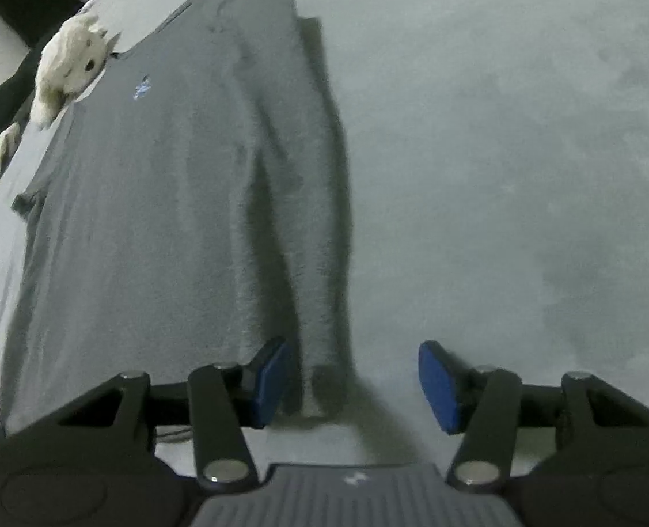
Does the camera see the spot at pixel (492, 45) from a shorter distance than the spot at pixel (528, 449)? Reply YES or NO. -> NO
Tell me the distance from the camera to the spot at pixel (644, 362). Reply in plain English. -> About 11.1 cm.
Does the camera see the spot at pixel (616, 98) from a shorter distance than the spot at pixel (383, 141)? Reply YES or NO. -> YES
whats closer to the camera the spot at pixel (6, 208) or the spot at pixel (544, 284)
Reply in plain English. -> I'd say the spot at pixel (544, 284).
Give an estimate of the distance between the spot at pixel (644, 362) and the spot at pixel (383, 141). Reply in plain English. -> Close to 15.9 cm.
